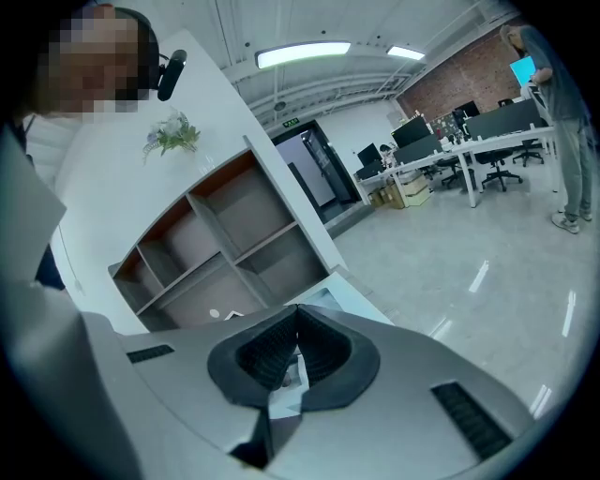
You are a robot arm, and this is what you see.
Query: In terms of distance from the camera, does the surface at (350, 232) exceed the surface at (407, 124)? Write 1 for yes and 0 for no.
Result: 1
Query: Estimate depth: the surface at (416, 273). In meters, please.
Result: 1.09 m.
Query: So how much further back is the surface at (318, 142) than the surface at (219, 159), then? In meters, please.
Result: 2.61 m.
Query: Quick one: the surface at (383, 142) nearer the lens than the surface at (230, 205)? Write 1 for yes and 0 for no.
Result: 0
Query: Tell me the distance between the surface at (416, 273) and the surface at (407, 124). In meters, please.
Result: 1.96 m.
